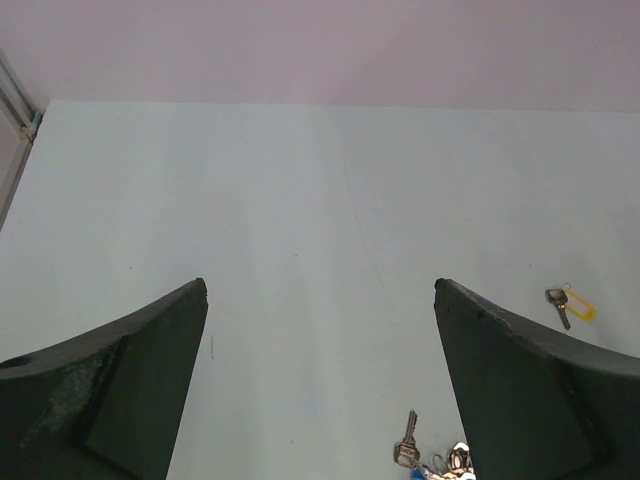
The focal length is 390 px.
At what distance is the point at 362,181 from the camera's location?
55.8 centimetres

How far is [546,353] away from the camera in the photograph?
0.081m

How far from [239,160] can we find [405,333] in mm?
322

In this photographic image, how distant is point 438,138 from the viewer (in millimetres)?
625

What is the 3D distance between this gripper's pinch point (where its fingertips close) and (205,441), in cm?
29.3

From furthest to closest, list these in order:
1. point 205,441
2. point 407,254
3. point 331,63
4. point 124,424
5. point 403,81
point 403,81
point 331,63
point 407,254
point 205,441
point 124,424

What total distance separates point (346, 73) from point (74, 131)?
0.397 meters

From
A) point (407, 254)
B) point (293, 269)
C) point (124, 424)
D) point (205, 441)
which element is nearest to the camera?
point (124, 424)

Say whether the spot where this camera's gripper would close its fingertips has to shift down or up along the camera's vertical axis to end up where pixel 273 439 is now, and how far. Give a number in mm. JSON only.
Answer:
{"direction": "down", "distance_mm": 170}

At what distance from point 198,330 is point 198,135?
1.581ft

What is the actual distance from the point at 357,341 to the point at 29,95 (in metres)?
0.574

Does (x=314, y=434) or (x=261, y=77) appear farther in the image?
(x=261, y=77)

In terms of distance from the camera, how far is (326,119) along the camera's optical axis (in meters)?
0.616

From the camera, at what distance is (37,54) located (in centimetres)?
50.9

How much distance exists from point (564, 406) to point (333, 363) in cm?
36.2

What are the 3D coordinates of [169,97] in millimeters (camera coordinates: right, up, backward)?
(-232, 219, -585)

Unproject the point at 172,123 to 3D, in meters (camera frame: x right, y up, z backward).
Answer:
(-0.222, 0.175, -0.570)

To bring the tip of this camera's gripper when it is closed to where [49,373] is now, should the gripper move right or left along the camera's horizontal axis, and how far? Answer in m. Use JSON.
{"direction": "left", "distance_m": 0.045}

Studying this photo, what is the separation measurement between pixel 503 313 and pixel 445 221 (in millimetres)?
447

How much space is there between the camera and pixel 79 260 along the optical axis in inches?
17.34

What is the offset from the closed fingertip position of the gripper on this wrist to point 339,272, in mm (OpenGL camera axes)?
(21, -18, -327)

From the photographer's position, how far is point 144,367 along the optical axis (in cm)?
9.9

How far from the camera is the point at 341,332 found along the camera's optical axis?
437 mm

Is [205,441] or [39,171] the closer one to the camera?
[205,441]

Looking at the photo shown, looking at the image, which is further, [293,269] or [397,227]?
[397,227]

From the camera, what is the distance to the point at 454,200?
56.2 centimetres

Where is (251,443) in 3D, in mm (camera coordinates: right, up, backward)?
(-68, -190, -367)
